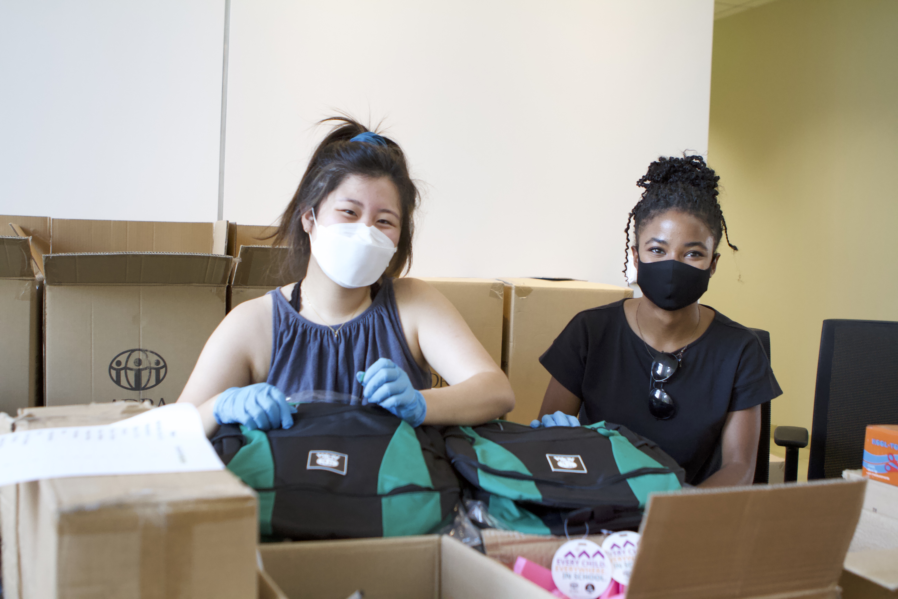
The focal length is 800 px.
Q: What's the camera depth reading for the white face mask at (351, 252)? Use feet. Answer in JSON.
A: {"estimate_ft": 4.9}
Q: How far back from the lens is the black cloth face mask at (672, 283)? Use feet. Answer in JSON.
A: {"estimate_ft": 5.4}
Q: Work out how far the black cloth face mask at (672, 283) is from the blue latex glove at (254, 408). Use feet. Answer in JSON.
A: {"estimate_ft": 3.0}
Q: distance from camera to the blue latex glove at (254, 408)? Use feet. Answer in JSON.
A: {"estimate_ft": 3.7}
Q: distance camera the cardboard box at (130, 307)
Use feet. Answer in JSON.
A: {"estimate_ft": 5.5}
Q: Roughly how much farther back than pixel (588, 381) is pixel (71, 125)? Use feet. Answer in JSON.
A: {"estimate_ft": 1.6}
Q: Calculate the distance from the cardboard box at (130, 307) to the white face mask at (351, 252). Use feet. Answer in JSON.
A: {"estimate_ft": 1.7}
Q: what is distance of pixel (173, 345) to the camera
Use feet. Answer in JSON.
A: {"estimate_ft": 5.7}
